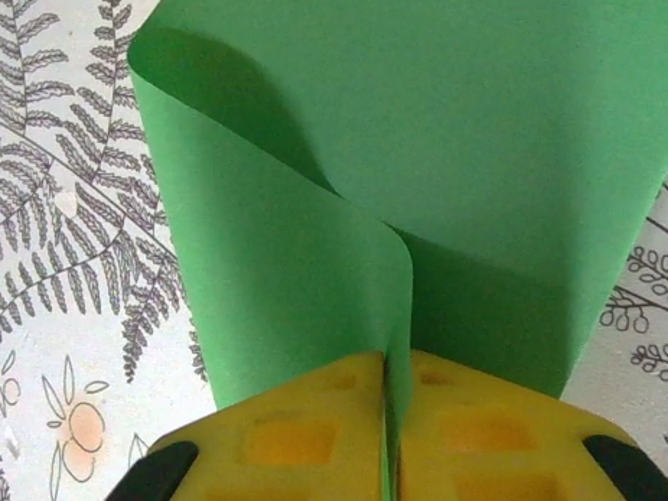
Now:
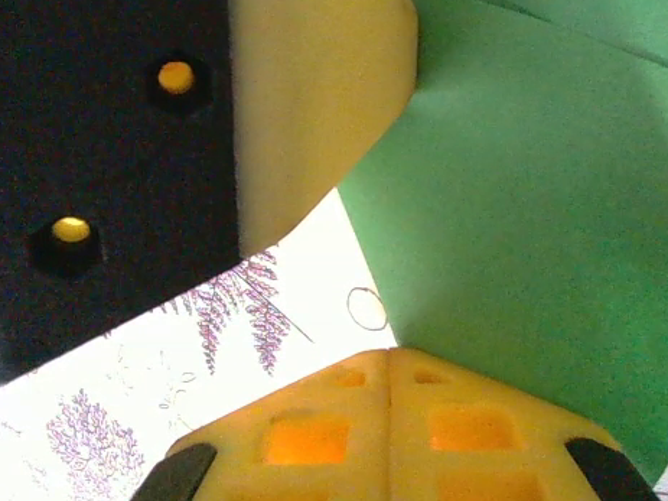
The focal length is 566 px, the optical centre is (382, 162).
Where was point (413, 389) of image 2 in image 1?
moved
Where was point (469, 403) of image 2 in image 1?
moved
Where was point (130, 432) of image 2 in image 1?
out of view
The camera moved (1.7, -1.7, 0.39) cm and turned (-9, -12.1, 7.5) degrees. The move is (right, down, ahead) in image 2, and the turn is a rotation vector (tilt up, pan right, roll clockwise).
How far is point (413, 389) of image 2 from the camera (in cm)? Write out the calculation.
Same point in image 1: it moved, so can't triangulate
Depth by eye ≈ 7.5 cm
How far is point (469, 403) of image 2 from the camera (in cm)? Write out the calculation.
Same point in image 1: it moved, so can't triangulate
Depth by eye ≈ 7.2 cm
